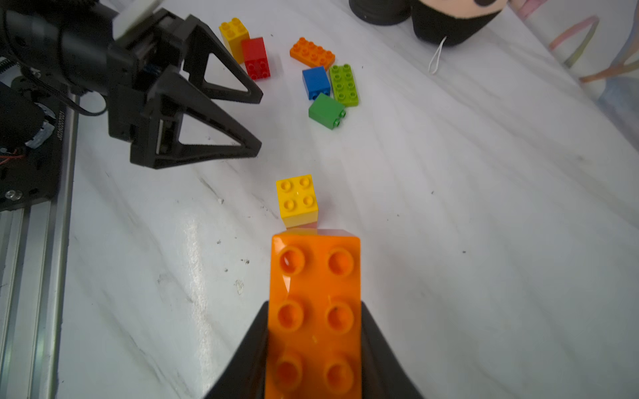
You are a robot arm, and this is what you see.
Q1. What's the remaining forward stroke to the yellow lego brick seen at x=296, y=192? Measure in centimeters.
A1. Close to 10.5 cm.

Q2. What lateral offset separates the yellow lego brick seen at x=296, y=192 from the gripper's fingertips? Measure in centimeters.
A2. 1.5 cm left or so.

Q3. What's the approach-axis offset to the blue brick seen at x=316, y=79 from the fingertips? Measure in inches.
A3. 11.0 in.

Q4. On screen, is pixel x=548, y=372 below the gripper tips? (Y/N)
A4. Y.

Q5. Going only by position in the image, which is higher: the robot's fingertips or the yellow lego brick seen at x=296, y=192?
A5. The yellow lego brick seen at x=296, y=192 is higher in the image.

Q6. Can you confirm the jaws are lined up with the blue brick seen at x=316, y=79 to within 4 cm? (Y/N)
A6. N

